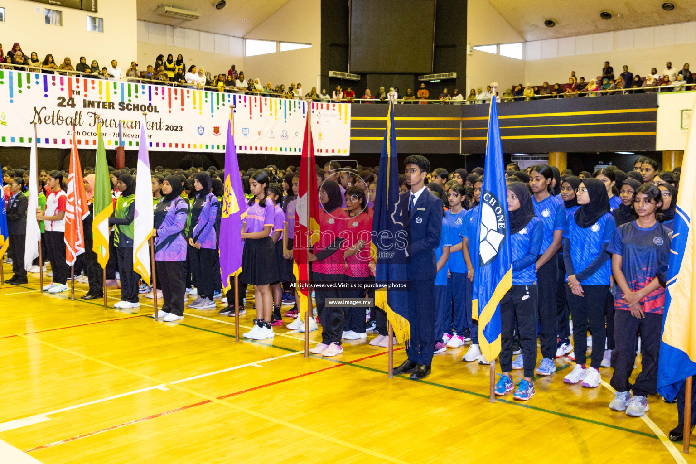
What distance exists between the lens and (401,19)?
22578 mm

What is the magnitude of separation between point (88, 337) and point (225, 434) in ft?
10.4

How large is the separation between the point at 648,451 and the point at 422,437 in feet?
4.56

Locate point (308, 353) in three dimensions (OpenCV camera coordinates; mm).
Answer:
(-388, 1205, 5797)

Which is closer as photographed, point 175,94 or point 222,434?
point 222,434

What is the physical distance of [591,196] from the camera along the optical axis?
15.5ft

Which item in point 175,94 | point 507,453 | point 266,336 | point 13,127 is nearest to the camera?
point 507,453

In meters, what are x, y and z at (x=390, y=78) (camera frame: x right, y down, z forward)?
(1.72, -6.17, 23.45)

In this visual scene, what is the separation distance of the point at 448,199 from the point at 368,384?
2022 millimetres

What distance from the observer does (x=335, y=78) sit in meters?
23.7

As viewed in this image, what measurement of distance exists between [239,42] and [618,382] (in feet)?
81.1

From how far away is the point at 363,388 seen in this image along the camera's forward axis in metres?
4.84

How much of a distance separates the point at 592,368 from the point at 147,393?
11.9 ft

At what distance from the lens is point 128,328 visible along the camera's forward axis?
680 centimetres

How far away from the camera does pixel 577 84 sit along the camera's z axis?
19859 millimetres

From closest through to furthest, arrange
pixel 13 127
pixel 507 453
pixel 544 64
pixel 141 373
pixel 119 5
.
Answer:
pixel 507 453
pixel 141 373
pixel 13 127
pixel 119 5
pixel 544 64

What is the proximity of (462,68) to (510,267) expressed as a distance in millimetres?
20698

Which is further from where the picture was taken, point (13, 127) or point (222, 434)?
point (13, 127)

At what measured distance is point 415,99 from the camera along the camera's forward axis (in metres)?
20.5

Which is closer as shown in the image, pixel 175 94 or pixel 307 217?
pixel 307 217

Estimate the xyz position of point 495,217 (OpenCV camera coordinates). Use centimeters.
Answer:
(112, -11, 444)

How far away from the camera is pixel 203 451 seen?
3.65m

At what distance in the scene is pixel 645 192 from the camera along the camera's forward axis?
4031 mm
